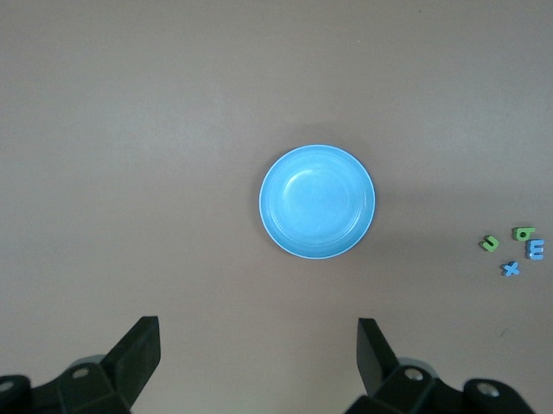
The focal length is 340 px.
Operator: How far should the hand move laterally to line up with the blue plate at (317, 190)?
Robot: 7.7 centimeters right
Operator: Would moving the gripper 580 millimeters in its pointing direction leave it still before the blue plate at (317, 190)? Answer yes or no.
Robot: no
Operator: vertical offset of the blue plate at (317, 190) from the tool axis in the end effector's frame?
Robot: 6.1 centimeters up
